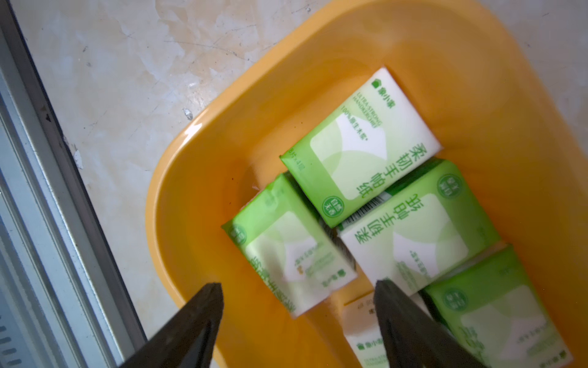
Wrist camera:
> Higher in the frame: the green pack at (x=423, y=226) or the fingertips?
The green pack at (x=423, y=226) is higher in the frame.
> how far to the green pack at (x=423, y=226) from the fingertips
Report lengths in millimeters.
About 77mm straight-line.
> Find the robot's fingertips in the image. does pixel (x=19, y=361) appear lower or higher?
Pixel (x=19, y=361) is lower in the image.
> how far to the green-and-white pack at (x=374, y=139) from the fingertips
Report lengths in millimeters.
About 84mm straight-line.
